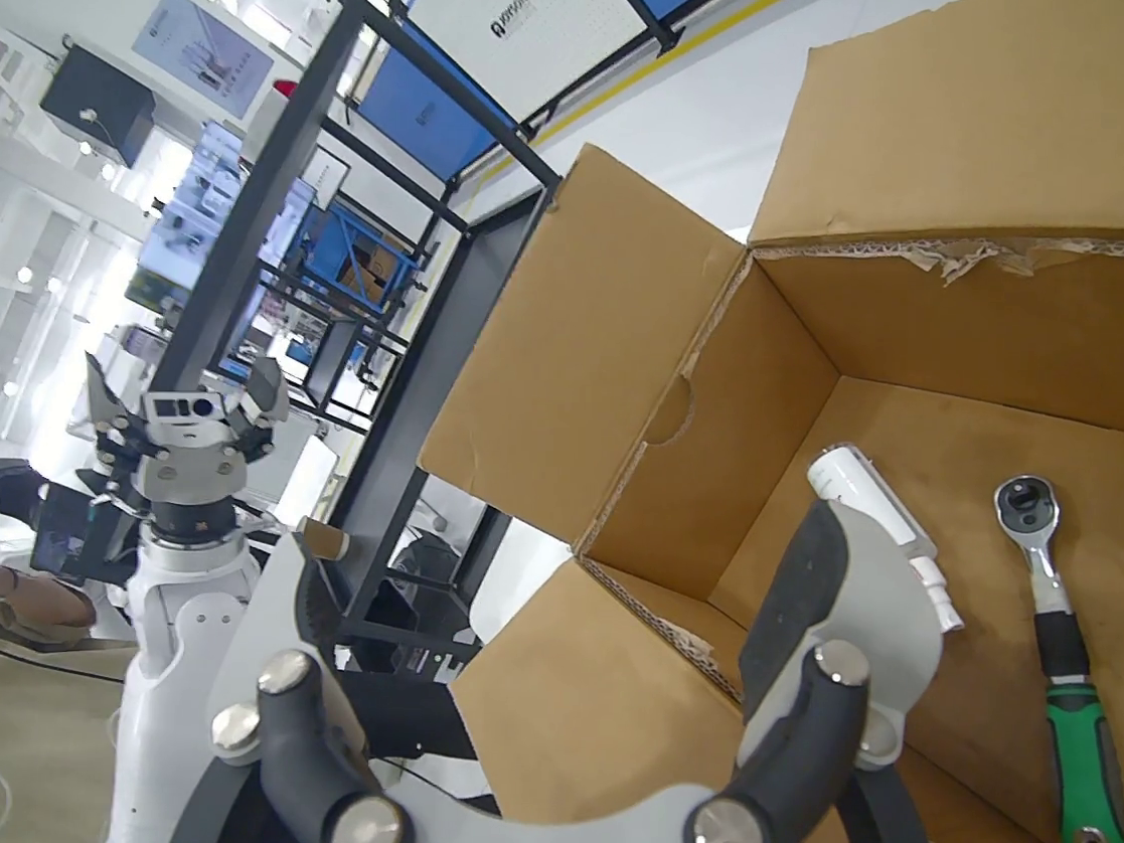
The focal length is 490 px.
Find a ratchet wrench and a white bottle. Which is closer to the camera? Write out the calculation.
Ratchet wrench: at (1075, 738), depth ≈ 21.5 cm
White bottle: at (842, 477), depth ≈ 32.4 cm
Depths: 21.5 < 32.4
Answer: ratchet wrench
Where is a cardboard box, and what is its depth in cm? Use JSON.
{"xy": [981, 282], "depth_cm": 21.5}
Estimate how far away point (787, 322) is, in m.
0.34
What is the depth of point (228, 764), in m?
0.07
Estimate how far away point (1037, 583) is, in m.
0.25
